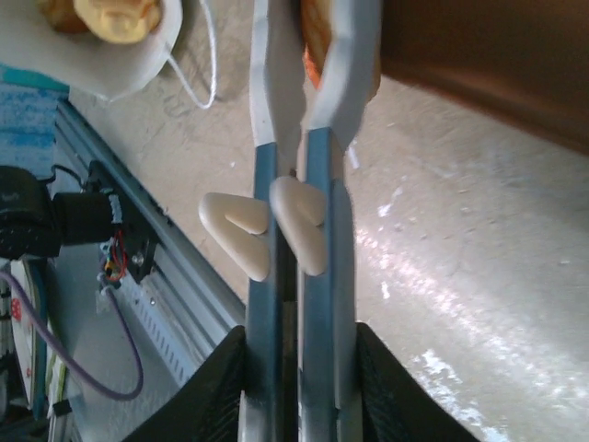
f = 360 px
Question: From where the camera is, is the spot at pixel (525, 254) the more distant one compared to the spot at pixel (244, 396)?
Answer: yes

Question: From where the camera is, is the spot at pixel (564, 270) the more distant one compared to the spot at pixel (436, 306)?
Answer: no

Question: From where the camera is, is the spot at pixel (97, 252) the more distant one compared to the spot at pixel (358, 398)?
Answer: yes

